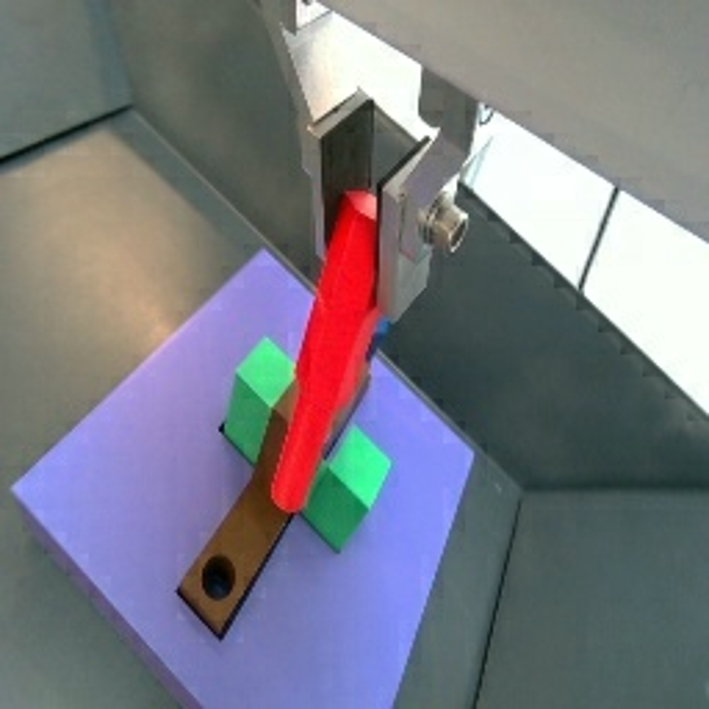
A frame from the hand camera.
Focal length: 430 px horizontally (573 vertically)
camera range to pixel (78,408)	0.322 meters.
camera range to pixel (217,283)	0.422 meters.
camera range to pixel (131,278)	0.390 meters.
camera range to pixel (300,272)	0.472 meters.
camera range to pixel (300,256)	0.466 meters.
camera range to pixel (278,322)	0.358 meters.
